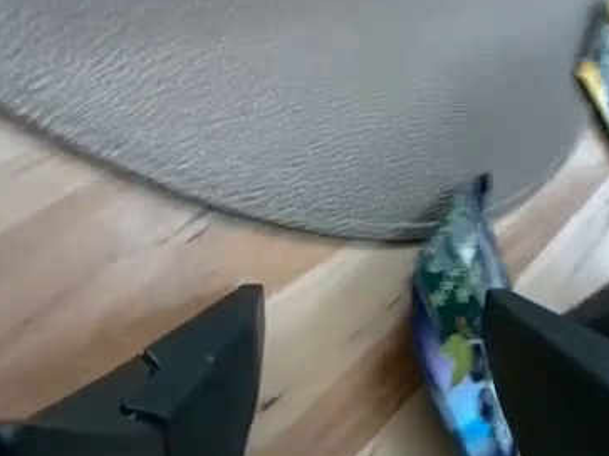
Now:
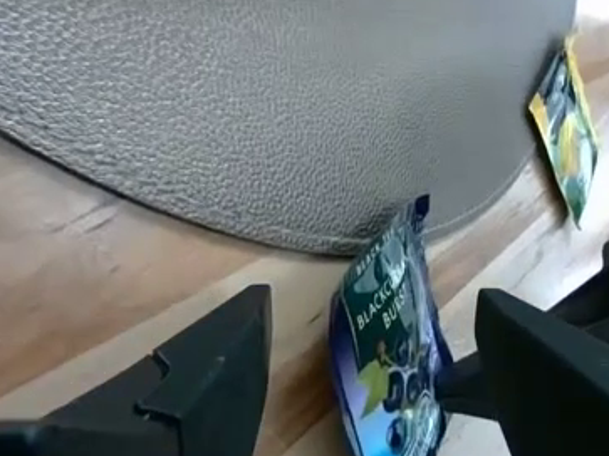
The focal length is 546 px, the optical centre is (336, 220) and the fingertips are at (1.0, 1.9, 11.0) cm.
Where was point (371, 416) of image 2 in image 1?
[459, 388]
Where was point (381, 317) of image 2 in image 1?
[455, 294]
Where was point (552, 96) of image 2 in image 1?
[604, 59]
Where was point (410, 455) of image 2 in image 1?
[501, 422]
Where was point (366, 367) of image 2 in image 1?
[447, 342]
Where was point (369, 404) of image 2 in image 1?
[456, 377]
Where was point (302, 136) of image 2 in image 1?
[361, 132]
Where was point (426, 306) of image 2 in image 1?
[500, 279]
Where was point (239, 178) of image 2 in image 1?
[309, 179]
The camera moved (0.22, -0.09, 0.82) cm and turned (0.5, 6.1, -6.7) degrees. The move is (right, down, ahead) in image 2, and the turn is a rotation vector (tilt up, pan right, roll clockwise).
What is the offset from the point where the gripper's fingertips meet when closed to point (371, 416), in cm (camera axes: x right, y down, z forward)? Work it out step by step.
Same point in image 1: (459, 388)
Lens distortion: small
Without the rotation = (459, 388) rotated by (-0.5, -6.1, 6.7) degrees = (379, 400)
Parallax in y = 400 - 416 = -16 px
Pixels from centre = 400 - 220 = 180 px
Depth = (focal length × move down - pixels from centre × move ahead) / parallax = (546 × (-0.09) - 180 × 0.82) / (-16) = (-49.14 - 147.6) / (-16) = -196.74 / (-16) = 12.3 cm
Right of the camera = (x - centre x) × depth / focal length = (371 - 336) × 12.3 / 546 = 0.8 cm
Down from the camera = (y - centre y) × depth / focal length = (416 - 220) × 12.3 / 546 = 4.4 cm
Offset = (right, down, depth) - fingertips = (0.8, 4.4, 12.3) - (1.0, 1.9, 11.0) = (-0.2, 2.5, 1.3) cm
If I closed now, would that point be between the fingertips? no
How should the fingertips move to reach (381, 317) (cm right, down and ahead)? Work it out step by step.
Same point in image 1: (455, 294)
Lens distortion: small
Without the rotation = (455, 294) rotated by (-0.5, -6.1, 6.7) degrees = (386, 307)
Parallax in y = 307 - 317 = -10 px
Pixels from centre = 307 - 220 = 87 px
Depth = (focal length × move down - pixels from centre × move ahead) / parallax = (546 × (-0.09) - 87 × 0.82) / (-10) = (-49.14 - 71.34) / (-10) = -120.48 / (-10) = 12.0 cm
Right of the camera = (x - centre x) × depth / focal length = (381 - 336) × 12.0 / 546 = 1.0 cm
Down from the camera = (y - centre y) × depth / focal length = (317 - 220) × 12.0 / 546 = 2.1 cm
Offset = (right, down, depth) - fingertips = (1.0, 2.1, 12.0) - (1.0, 1.9, 11.0) = (0.0, 0.2, 1.0) cm
If I closed now, would that point be between the fingertips? maybe
